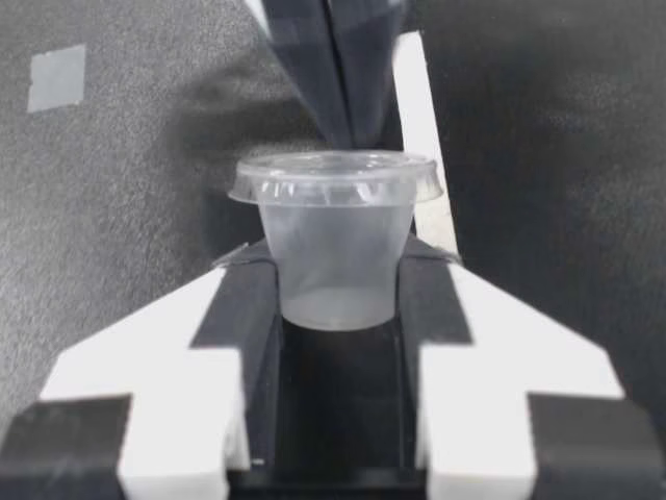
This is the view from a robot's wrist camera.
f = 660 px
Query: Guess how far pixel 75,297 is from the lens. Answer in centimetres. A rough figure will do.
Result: 17
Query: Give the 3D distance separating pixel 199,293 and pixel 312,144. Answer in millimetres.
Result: 86
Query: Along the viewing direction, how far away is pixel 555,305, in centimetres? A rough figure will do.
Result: 15
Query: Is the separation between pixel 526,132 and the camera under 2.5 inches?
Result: no
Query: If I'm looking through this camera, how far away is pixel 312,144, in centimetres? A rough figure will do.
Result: 17
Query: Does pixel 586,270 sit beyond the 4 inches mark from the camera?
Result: yes
